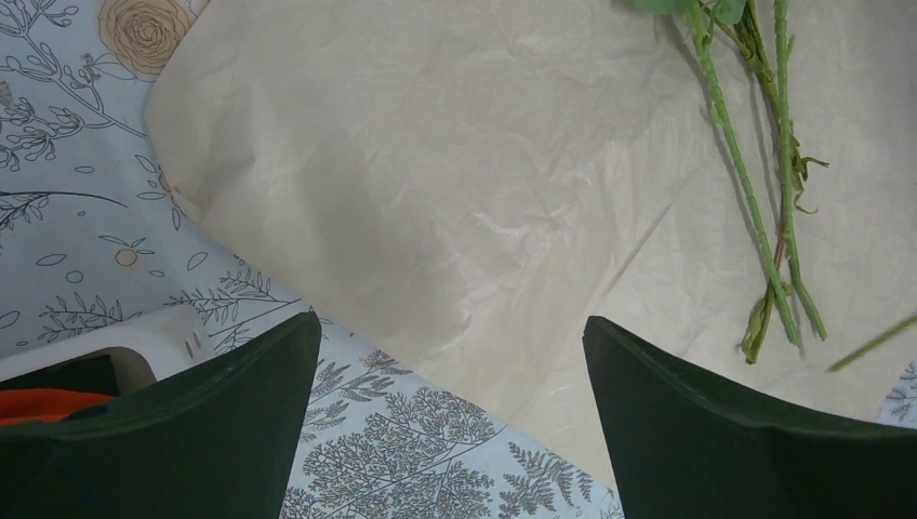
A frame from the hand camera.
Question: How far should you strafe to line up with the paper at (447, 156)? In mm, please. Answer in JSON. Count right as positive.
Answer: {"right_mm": -5}

